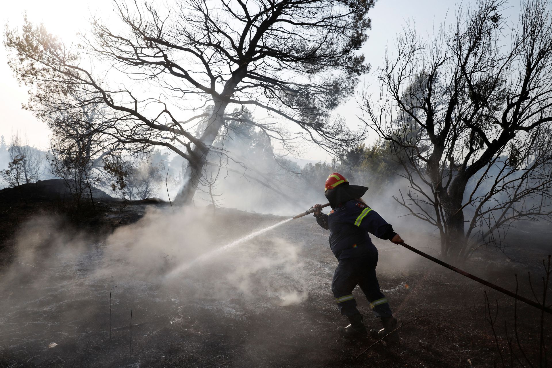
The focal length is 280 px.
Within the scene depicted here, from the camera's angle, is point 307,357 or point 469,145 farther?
point 469,145

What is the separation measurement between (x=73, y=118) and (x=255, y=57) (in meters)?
6.19

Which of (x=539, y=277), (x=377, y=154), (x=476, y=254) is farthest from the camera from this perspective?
(x=377, y=154)

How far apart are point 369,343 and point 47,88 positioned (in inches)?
418

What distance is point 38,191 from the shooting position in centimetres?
1080

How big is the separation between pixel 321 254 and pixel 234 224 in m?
3.11

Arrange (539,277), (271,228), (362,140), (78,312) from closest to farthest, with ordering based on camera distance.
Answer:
(78,312), (539,277), (271,228), (362,140)

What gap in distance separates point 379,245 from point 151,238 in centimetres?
569

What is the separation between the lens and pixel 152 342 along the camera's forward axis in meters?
3.08

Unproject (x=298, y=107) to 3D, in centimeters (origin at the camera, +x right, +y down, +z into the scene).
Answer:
(90, -306, 1127)

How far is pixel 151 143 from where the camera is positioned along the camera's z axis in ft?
30.5

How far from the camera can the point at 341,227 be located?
3.54 metres

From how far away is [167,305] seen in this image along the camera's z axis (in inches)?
156

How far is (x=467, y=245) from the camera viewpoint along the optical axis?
5.42 metres

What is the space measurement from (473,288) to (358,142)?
716 cm

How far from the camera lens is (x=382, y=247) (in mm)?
7070

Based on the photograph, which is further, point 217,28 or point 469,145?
point 217,28

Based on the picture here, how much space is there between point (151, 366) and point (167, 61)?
9.43 meters

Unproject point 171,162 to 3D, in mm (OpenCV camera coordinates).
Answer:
(-25284, -5126, 68750)

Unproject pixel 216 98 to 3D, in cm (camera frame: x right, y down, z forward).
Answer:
(-231, -333, 1105)

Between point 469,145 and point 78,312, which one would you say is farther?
point 469,145

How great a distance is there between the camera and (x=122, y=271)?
499 centimetres

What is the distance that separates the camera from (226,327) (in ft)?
11.5
